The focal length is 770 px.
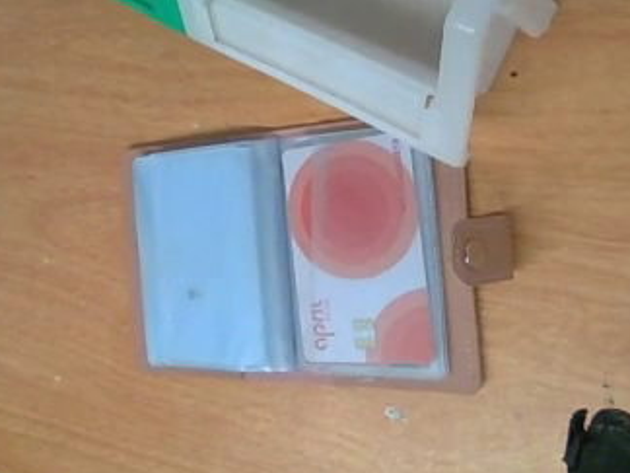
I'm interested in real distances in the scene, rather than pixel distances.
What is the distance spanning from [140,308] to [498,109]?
0.585 feet

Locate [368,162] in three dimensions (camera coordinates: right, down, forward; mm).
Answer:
(20, -28, 295)

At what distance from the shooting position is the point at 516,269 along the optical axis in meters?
0.283

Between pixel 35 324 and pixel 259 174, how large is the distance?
161 millimetres

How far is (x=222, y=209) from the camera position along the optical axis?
32.0 centimetres

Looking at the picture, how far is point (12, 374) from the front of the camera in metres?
0.399

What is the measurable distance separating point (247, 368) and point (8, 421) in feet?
0.542

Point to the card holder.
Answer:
[209, 265]

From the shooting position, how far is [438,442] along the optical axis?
30.1 cm

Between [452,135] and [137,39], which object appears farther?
[137,39]

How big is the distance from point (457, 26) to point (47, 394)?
0.289 m

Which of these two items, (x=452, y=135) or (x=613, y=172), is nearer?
(x=452, y=135)

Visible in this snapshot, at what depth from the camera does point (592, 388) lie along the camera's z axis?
0.276 m

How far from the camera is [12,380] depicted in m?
0.399

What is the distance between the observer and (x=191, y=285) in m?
0.330

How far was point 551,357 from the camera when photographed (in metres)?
0.281

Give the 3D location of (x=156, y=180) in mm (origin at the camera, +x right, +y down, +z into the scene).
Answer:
(-70, -25, 333)

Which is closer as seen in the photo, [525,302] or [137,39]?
[525,302]
